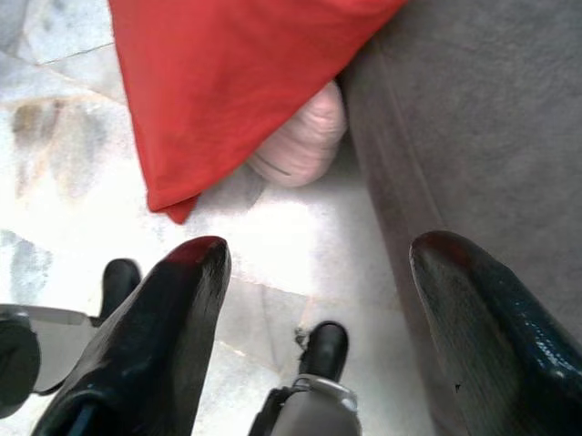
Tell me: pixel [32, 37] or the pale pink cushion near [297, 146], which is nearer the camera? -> The pale pink cushion near [297, 146]
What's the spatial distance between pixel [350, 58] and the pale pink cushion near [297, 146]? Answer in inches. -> 6.7 inches
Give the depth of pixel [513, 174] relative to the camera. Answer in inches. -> 8.5 inches
